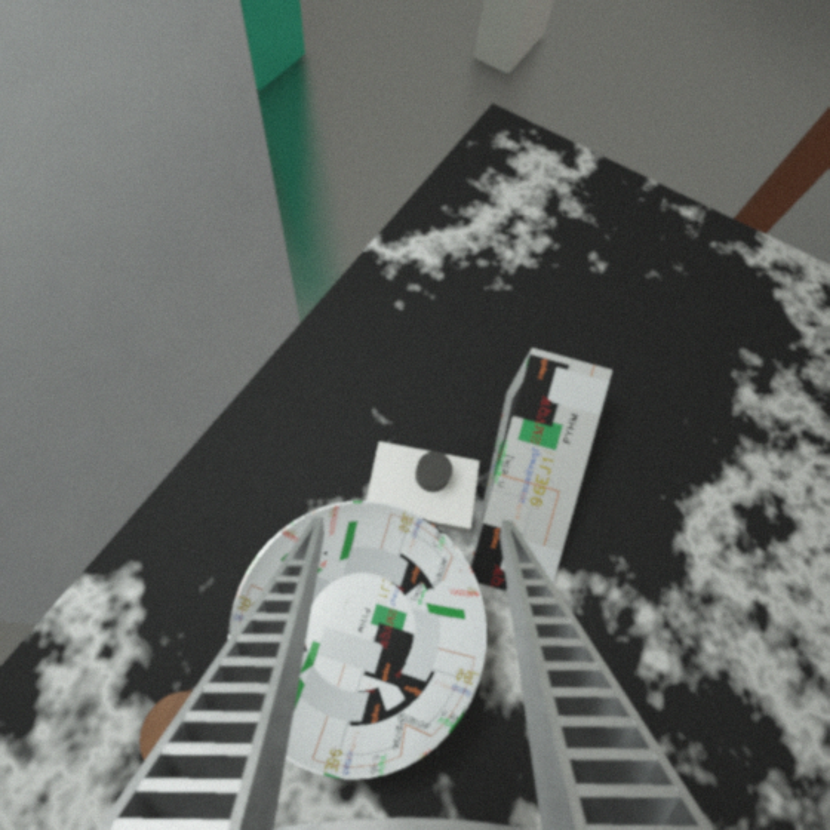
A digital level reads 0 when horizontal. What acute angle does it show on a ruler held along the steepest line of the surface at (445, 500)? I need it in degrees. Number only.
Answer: 1
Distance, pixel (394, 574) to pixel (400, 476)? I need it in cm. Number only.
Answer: 6.5
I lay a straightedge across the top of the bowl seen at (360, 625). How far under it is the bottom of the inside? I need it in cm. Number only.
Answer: 5.3
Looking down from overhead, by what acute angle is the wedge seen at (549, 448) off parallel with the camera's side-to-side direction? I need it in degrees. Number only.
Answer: 75
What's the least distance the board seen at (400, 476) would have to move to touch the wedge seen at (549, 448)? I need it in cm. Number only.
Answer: 0.7
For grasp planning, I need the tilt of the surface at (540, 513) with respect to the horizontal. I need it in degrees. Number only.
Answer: 24
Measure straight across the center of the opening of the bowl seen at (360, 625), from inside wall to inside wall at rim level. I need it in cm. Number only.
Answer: 13.6
